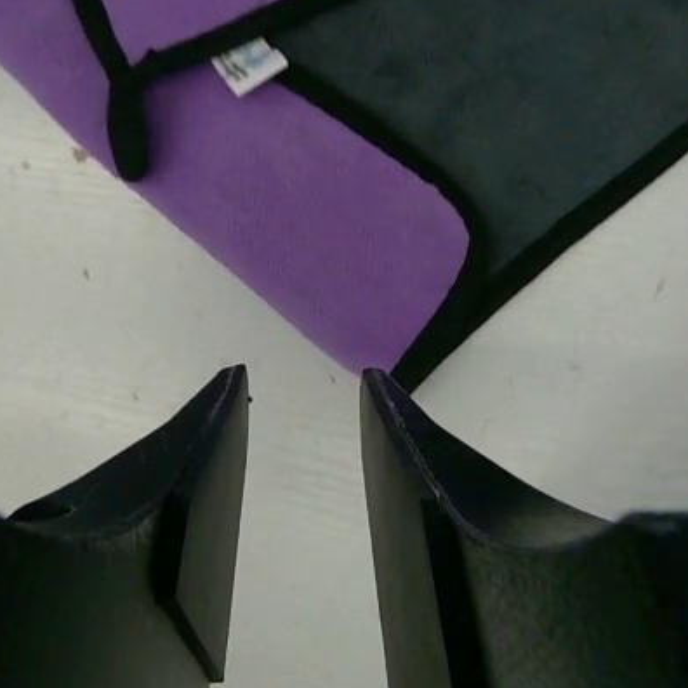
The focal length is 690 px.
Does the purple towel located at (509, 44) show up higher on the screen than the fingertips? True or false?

True

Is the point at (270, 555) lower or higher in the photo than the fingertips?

Lower

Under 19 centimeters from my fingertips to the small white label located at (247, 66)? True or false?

True

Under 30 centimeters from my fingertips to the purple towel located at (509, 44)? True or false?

True

